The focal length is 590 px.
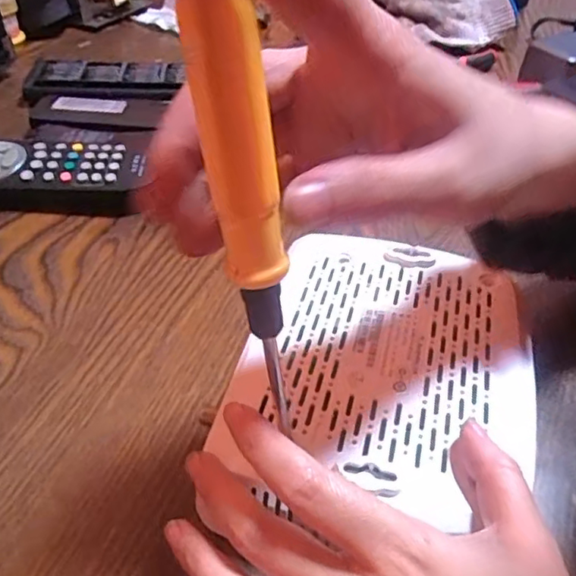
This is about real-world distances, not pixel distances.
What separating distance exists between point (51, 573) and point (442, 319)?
0.653 feet

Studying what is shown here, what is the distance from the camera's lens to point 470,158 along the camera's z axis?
0.172 metres

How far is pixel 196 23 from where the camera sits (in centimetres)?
14.2

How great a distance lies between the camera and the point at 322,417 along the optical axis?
23.8 cm

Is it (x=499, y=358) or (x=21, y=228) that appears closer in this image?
(x=499, y=358)

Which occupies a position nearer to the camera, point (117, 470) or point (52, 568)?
point (52, 568)

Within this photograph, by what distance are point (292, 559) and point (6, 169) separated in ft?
1.046

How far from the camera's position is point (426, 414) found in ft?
0.784

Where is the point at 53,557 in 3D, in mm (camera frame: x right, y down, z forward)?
(-89, 104, 221)

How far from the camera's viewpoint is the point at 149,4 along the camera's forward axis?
67.2 cm

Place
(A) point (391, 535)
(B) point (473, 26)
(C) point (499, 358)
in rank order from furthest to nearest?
(B) point (473, 26) → (C) point (499, 358) → (A) point (391, 535)

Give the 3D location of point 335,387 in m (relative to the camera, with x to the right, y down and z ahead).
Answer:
(0.021, 0.044, 0.251)

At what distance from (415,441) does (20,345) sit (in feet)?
0.669

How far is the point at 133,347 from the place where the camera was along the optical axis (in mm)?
308

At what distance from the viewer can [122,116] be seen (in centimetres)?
46.4

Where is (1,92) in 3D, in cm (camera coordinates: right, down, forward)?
(-23.5, -15.8, 50.7)

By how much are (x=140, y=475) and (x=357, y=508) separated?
0.115 metres

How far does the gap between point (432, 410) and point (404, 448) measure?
23 millimetres

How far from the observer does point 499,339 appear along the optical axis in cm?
27.2

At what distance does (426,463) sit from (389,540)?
55mm

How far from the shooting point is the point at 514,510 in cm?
19.1

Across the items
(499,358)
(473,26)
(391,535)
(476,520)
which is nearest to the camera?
(391,535)
